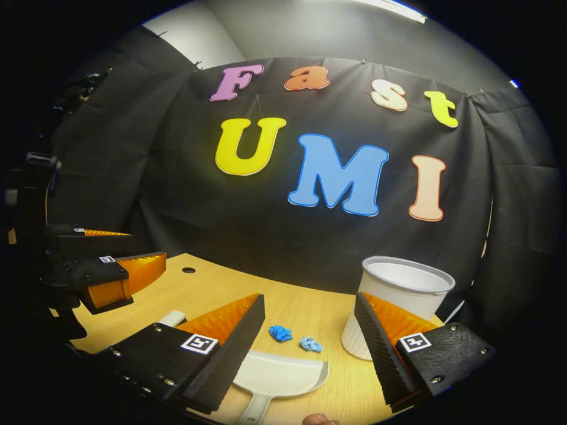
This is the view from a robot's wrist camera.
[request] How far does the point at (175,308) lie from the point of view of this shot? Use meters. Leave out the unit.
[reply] 0.338
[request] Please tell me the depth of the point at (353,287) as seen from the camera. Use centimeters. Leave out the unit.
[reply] 57.4
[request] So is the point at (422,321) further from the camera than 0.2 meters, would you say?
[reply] no
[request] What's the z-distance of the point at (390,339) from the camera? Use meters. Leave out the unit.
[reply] 0.068
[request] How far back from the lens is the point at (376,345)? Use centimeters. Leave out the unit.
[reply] 7.4
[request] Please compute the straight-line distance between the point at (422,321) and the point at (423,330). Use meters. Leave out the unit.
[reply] 0.010
